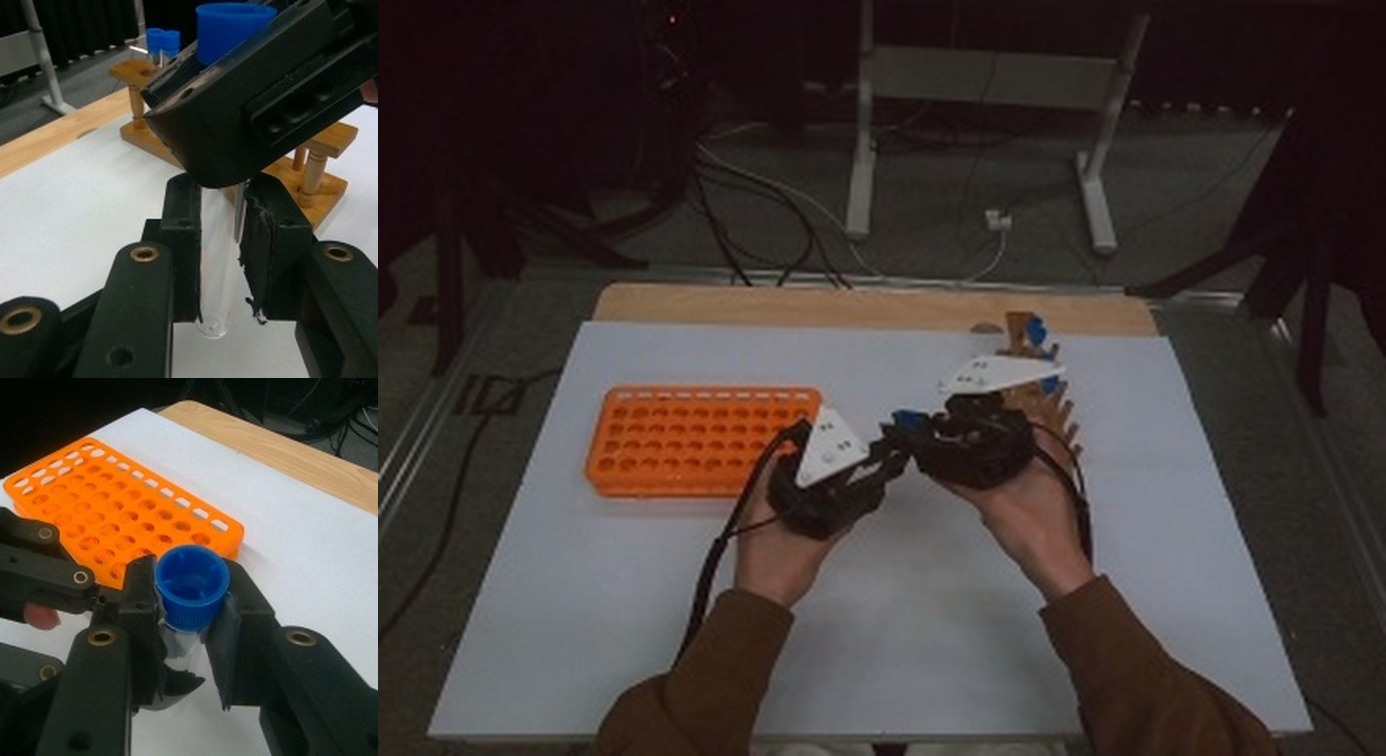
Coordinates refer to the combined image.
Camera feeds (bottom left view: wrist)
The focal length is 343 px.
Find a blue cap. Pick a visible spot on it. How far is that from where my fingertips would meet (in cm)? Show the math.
Where the fingertips would meet: pixel (174, 592), depth ≈ 11.2 cm
Blue cap: pixel (194, 584), depth ≈ 8.9 cm
Forward = object depth − fingertip depth = 8.9 − 11.2 = -2.3 cm
Right of the fingertips ≈ 0.3 cm
Down from the fingertips ≈ -0.4 cm
Straight-line distance = √(forward² + right² + down²) = √((-2.3)² + 0.3² + (-0.4)²) = 2.4 cm
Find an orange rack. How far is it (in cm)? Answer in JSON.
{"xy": [130, 520], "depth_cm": 31.8}
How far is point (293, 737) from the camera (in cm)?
6.4
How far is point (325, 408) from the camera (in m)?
1.379
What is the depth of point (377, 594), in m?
0.288
